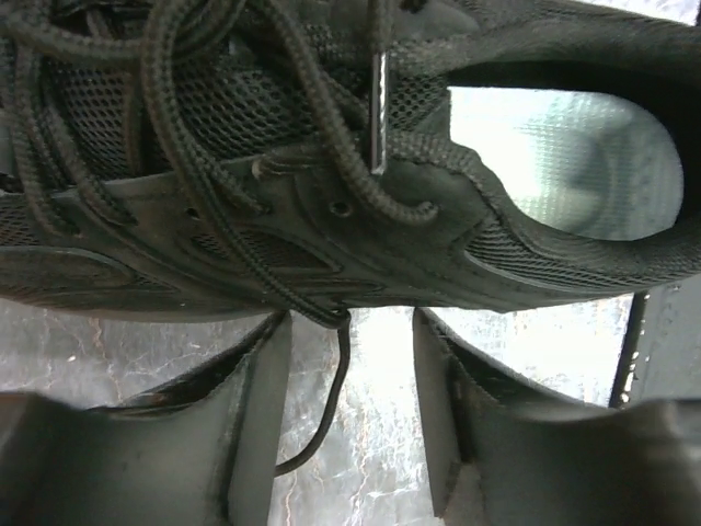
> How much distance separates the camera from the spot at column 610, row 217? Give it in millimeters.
142 mm
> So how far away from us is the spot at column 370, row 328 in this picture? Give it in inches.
7.4 in
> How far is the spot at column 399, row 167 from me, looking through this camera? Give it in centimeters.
7.0 cm
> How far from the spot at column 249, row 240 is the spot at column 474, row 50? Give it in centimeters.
5.7 cm
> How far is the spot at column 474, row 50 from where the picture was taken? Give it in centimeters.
7.7 cm
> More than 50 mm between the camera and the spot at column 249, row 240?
Yes
